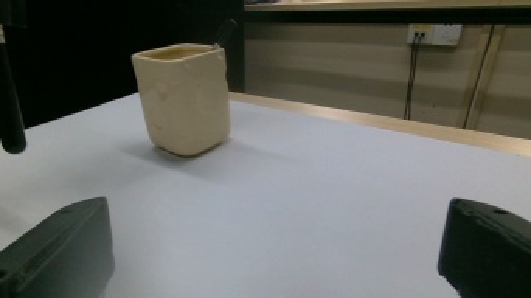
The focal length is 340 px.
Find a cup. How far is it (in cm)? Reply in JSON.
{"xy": [180, 70], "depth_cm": 33.0}
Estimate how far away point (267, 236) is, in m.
0.259
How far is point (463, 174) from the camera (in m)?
0.315
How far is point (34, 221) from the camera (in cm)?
29.8
